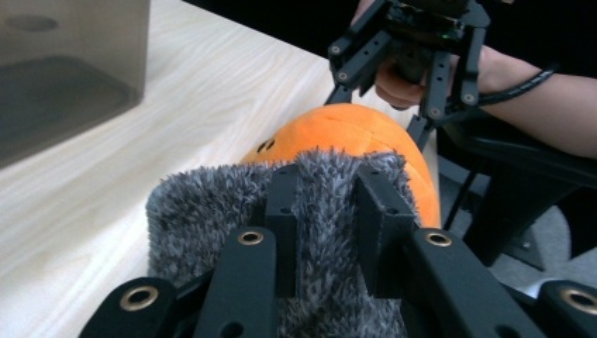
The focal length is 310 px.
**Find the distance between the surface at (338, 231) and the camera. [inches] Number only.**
3.6

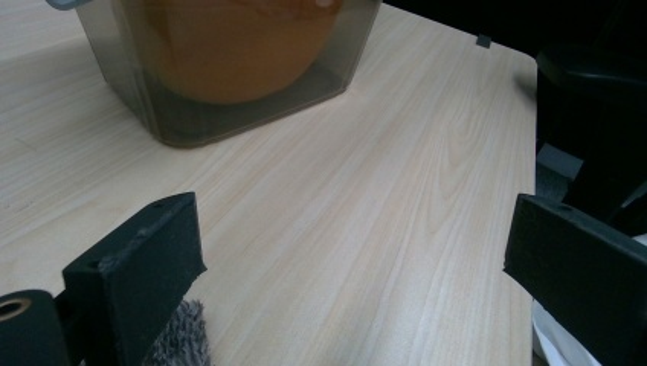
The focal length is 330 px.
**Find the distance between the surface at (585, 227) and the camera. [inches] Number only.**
2.6

